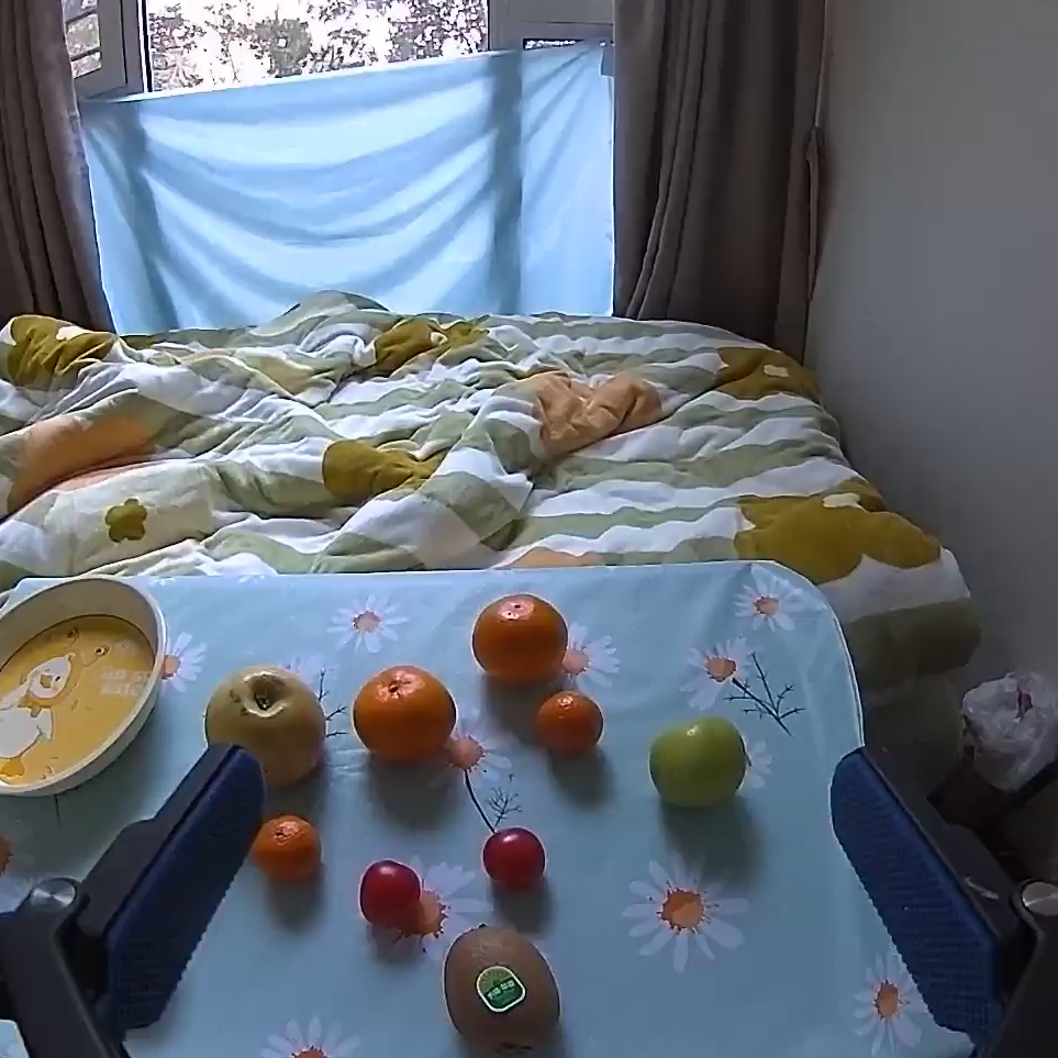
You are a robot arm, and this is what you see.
Input: Suppose the robot wants the green apple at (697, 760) dead centre in its view. Should it rotate the camera right or left?
Output: right
Input: Coming at the green apple from the same side as the kiwi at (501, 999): is that the right or left in the camera image?
Output: left
Input: If the image is read out row by row starting from the top, is the green apple reached before the kiwi?
Output: yes
Input: Ranking the objects by how close they appear to the image's bottom edge, closest first, does the green apple rank above the kiwi?
Output: no
